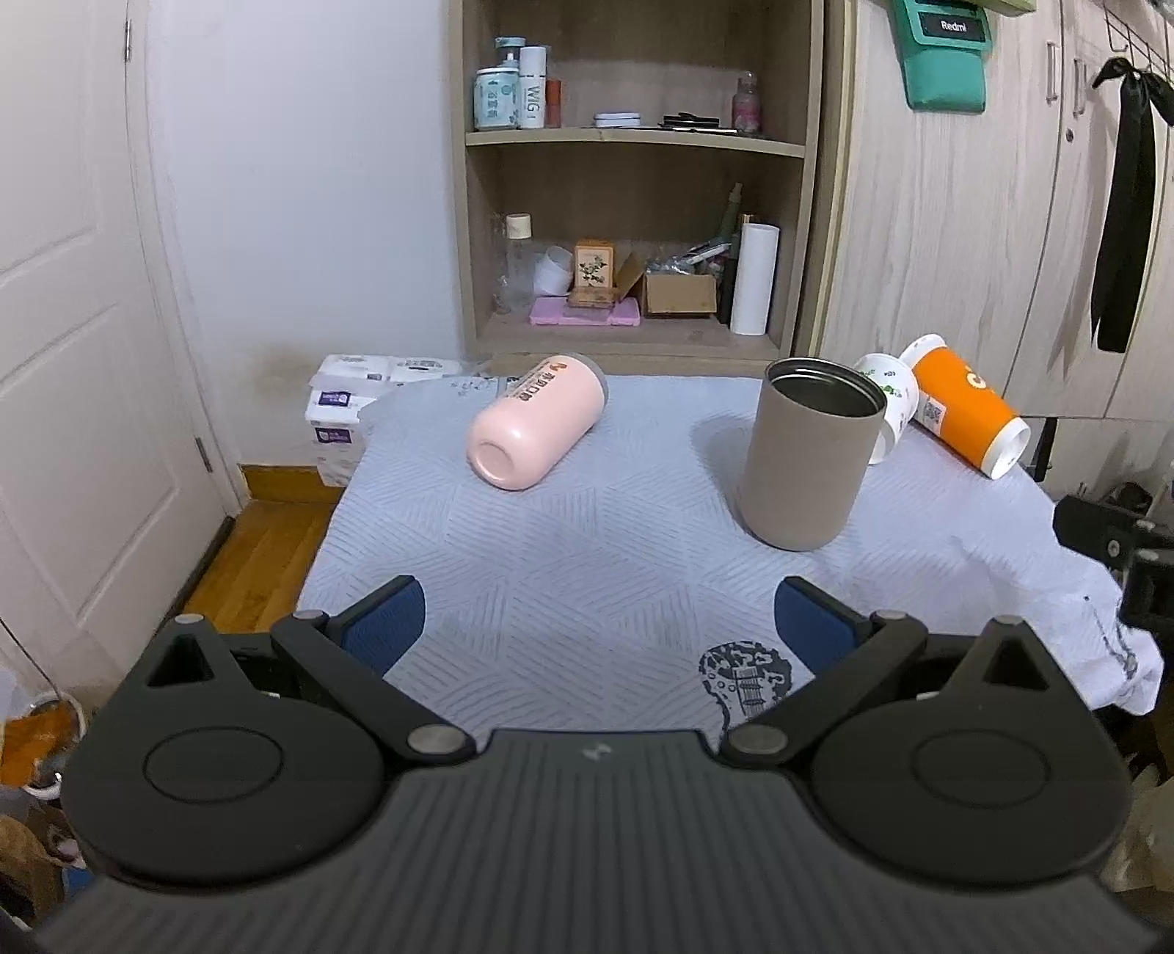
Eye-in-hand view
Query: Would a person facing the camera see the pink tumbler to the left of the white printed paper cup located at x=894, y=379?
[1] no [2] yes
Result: 1
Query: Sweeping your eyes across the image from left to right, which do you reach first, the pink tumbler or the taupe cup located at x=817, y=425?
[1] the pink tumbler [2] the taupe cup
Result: 1
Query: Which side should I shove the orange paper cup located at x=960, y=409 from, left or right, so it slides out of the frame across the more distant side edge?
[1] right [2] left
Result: 1
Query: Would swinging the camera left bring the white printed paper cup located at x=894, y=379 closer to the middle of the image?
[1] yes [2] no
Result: 2
